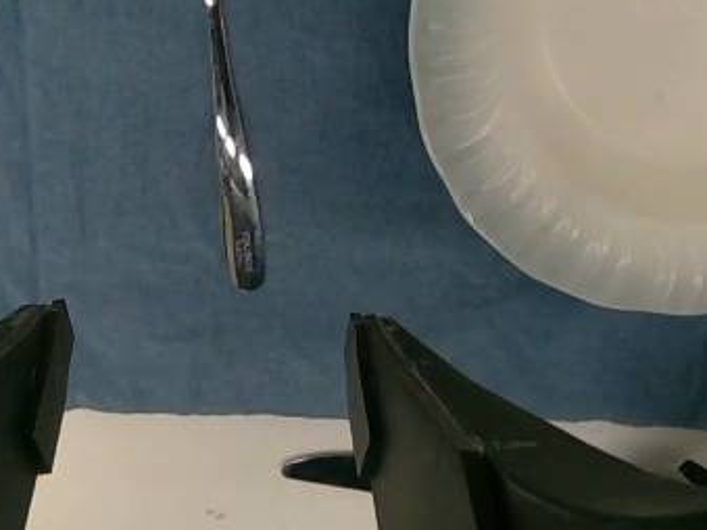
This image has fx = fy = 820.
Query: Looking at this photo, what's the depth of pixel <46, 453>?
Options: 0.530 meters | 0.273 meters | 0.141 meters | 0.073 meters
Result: 0.141 meters
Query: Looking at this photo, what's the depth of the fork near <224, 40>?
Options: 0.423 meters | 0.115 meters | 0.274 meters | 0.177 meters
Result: 0.274 meters
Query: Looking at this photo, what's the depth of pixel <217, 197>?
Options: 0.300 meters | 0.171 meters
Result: 0.300 meters
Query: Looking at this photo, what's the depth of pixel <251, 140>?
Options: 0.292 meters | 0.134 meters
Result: 0.292 meters
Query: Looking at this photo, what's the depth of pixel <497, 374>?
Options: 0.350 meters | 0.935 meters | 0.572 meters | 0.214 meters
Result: 0.350 meters
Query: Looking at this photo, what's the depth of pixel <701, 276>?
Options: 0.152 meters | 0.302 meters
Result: 0.302 meters
